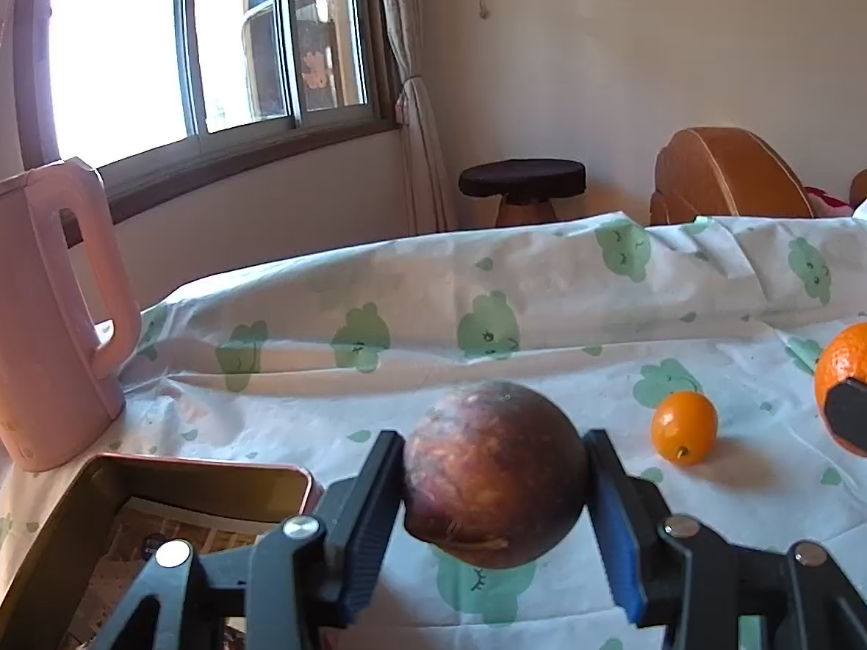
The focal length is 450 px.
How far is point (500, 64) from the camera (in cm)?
212.4
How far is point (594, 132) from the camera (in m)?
2.20
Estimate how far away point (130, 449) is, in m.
0.23
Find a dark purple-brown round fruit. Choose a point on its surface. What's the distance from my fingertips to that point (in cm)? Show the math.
Where the fingertips would meet: pixel (491, 444), depth ≈ 13.1 cm
Dark purple-brown round fruit: pixel (494, 463), depth ≈ 9.1 cm
Forward = object depth - fingertip depth = 9.1 - 13.1 = -4.0 cm
Right of the fingertips ≈ 0.1 cm
Down from the fingertips ≈ -0.6 cm
Distance = sqrt(forward^2 + right^2 + down^2) = sqrt((-4.0)^2 + 0.1^2 + (-0.6)^2) = 4.0 cm
